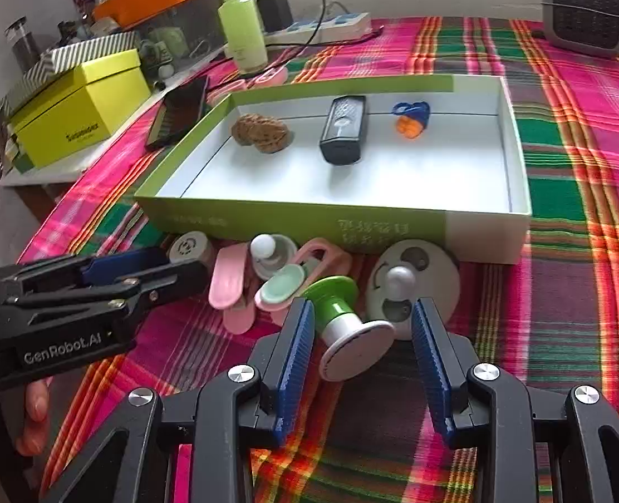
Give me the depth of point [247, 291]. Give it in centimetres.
I'd estimate 17.4 cm.

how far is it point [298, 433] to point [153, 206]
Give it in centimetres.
It comes to 16.7 cm.

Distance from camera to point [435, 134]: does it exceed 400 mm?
no

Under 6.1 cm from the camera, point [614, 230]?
no

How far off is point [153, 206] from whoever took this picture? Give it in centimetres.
I'd estimate 21.4 cm.

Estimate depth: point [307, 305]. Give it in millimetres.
116 mm from the camera.

